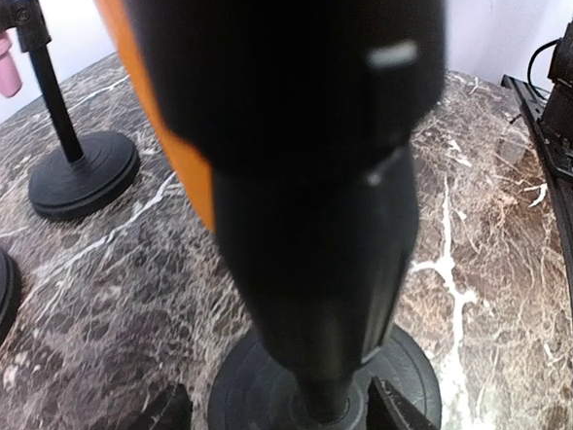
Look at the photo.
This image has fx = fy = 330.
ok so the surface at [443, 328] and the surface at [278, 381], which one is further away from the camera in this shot the surface at [443, 328]
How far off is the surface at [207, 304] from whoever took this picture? 18.5 cm
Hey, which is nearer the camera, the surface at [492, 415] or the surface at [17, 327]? the surface at [492, 415]
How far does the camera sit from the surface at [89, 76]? 45.0 cm
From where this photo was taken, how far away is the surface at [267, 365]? 14.7 cm
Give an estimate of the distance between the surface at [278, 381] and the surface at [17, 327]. 17.5 cm
